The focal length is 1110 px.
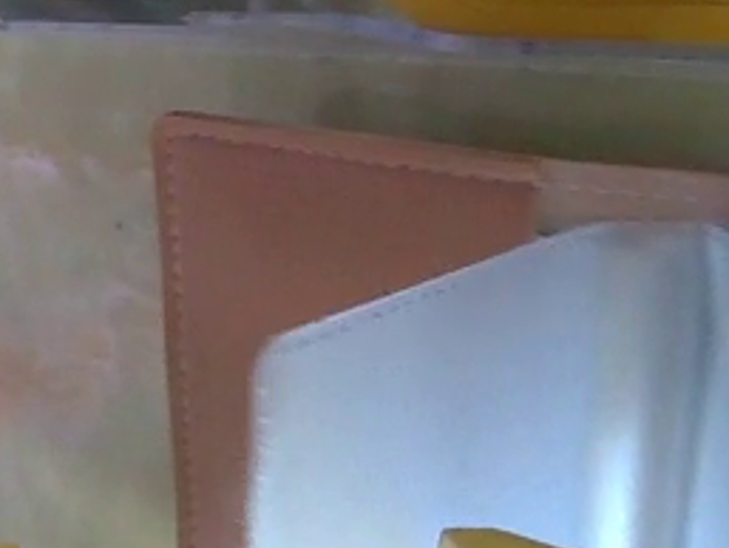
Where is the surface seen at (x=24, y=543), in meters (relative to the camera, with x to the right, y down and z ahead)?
(-0.074, 0.058, 0.239)

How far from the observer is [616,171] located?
121 millimetres

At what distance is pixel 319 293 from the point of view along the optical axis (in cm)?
14.4

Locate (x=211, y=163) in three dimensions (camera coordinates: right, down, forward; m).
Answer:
(-0.021, -0.015, 0.150)

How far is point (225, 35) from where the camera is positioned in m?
0.17

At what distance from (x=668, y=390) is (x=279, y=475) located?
0.147 feet

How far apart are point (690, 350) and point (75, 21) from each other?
111 mm

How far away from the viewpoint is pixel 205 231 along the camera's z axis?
155 mm

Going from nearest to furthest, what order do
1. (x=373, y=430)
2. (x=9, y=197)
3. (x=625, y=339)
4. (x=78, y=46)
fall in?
(x=373, y=430)
(x=625, y=339)
(x=78, y=46)
(x=9, y=197)

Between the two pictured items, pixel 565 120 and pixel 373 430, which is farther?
pixel 565 120

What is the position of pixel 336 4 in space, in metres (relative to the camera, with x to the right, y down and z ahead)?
(-0.004, -0.036, 0.147)

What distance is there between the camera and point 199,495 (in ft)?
0.56

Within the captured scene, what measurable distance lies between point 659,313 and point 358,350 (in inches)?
1.53

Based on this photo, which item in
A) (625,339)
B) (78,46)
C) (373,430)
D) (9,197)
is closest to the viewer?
(373,430)

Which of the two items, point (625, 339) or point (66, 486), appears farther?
point (66, 486)

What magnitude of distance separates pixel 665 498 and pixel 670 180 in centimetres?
3.3

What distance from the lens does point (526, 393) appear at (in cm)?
10.2

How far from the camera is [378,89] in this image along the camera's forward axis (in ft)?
0.48

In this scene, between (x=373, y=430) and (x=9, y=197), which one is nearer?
(x=373, y=430)

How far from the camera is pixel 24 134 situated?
8.26 inches

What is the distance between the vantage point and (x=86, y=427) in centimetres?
21.3

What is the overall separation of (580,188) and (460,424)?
3.6 cm
